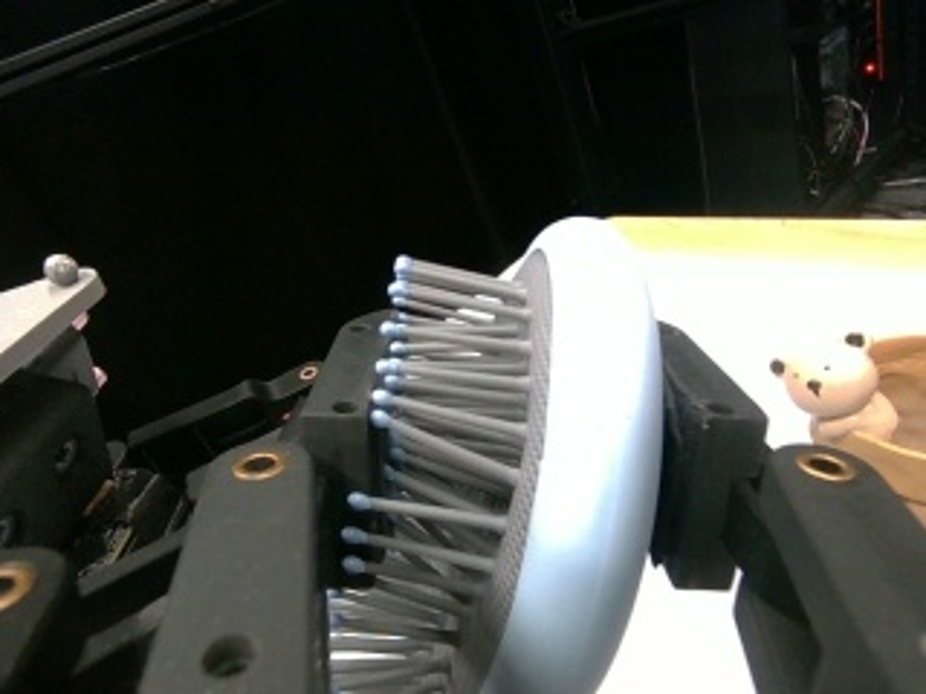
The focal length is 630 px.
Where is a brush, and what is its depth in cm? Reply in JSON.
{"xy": [504, 333], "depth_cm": 9.6}
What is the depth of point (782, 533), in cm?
6.5
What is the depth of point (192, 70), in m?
1.035
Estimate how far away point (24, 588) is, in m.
0.057
